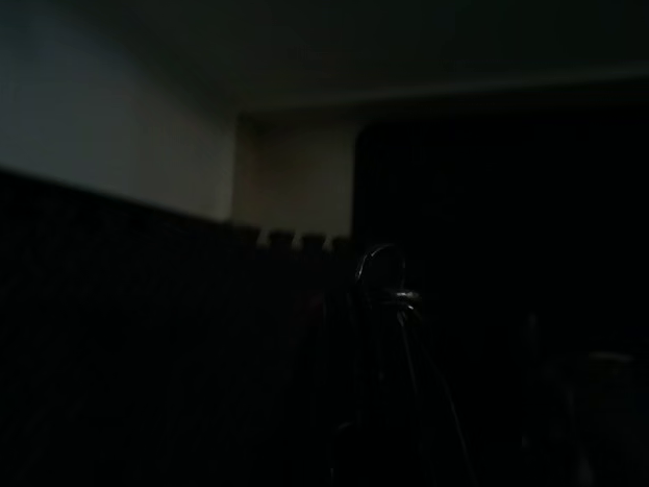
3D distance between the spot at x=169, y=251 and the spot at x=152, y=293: 4.5 cm.
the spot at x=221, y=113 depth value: 67.1 cm.
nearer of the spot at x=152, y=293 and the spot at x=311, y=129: The spot at x=152, y=293.
